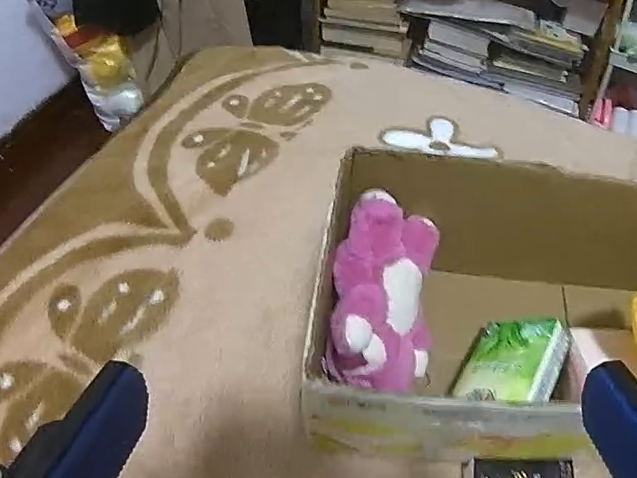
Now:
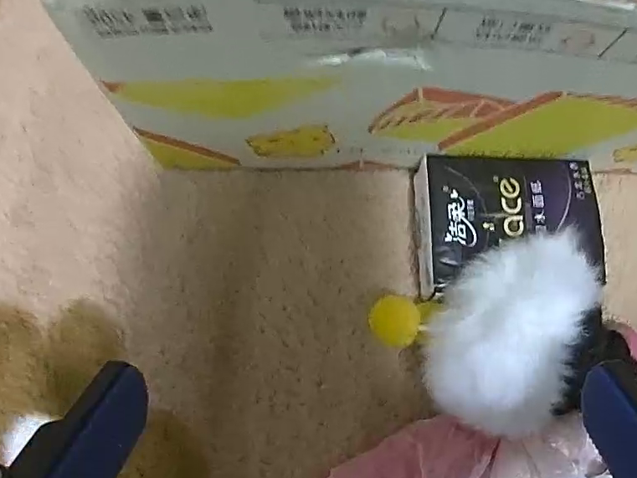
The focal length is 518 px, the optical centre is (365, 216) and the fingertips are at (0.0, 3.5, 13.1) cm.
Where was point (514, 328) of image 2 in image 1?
out of view
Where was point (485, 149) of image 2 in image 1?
[509, 455]
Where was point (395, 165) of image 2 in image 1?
[454, 460]
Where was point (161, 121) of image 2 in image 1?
[329, 432]
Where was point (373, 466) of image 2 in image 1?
out of view
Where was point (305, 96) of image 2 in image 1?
[414, 433]
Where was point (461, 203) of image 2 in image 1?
out of view
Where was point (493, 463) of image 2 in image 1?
out of view
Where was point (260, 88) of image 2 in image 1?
[391, 429]
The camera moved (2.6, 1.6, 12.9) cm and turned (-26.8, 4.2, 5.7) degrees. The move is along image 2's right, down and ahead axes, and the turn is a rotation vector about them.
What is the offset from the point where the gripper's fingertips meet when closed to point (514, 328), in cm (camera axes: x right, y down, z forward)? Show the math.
In image 1: out of view, so can't triangulate
Depth ≈ 13.1 cm
Right of the camera ≈ 4.0 cm
Down from the camera ≈ 3.0 cm
Offset = (right, down, depth) − fingertips = (4.0, 3.0, 13.1) − (0.0, 3.5, 13.1) = (4.0, -0.5, 0.0) cm
If I closed now, would that point be between the fingertips? maybe
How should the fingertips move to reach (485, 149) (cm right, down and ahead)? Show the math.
In image 1: (509, 455)
Lens distortion: too large to triangulate
Depth ≈ 16.6 cm
Right of the camera ≈ 4.0 cm
Down from the camera ≈ -2.2 cm
Offset = (right, down, depth) − fingertips = (4.0, -2.2, 16.6) − (0.0, 3.5, 13.1) = (4.0, -5.7, 3.5) cm
If I closed now, would that point be between the fingertips? no
